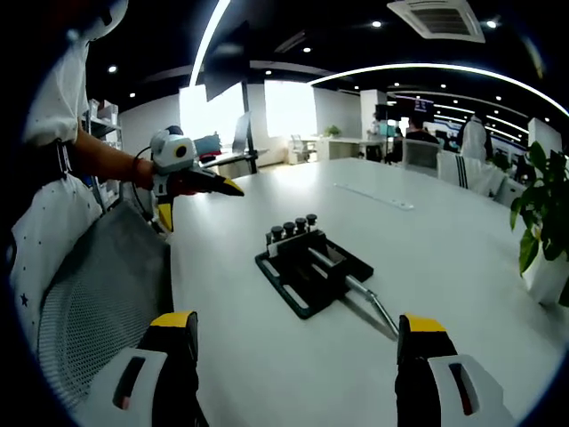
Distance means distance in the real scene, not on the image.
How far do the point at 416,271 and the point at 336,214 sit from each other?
0.249 m

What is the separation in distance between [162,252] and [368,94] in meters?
5.945

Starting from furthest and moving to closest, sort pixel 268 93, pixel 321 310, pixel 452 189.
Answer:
pixel 268 93 > pixel 452 189 > pixel 321 310

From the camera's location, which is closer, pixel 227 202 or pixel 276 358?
pixel 276 358

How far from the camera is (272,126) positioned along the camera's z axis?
4.246m

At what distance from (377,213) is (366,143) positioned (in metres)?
3.410

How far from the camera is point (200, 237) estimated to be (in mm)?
413

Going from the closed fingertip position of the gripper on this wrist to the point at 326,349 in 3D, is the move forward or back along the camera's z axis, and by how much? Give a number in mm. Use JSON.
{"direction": "forward", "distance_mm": 50}

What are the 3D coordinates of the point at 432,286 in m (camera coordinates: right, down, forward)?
(0.220, 0.095, 0.227)

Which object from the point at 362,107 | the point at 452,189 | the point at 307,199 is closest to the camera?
the point at 307,199

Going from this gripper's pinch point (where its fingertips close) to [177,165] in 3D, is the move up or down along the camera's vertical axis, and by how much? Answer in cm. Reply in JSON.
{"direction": "up", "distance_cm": 16.7}

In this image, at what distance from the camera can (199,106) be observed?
327.3 cm

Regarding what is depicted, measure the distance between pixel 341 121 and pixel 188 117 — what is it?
4.262 metres

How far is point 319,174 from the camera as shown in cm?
84.3

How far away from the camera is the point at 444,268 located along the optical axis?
9.93 inches

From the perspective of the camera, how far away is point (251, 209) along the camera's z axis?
0.534 m

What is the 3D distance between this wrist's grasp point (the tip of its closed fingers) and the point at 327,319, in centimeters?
11.0

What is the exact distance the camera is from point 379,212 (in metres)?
0.466

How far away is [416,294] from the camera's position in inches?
8.73

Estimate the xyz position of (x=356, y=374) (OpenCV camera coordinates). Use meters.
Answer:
(0.066, 0.153, 0.143)

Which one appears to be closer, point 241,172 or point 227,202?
point 227,202

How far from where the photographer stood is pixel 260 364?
0.162m

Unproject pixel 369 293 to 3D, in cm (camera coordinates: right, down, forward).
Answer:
(8.9, 7.8, 19.6)

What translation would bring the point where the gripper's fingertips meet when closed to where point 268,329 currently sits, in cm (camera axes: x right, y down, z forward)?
(-3.2, 6.4, 7.9)

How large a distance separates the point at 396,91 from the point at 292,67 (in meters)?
3.220

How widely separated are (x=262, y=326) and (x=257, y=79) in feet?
16.497

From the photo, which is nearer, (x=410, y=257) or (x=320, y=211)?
(x=410, y=257)
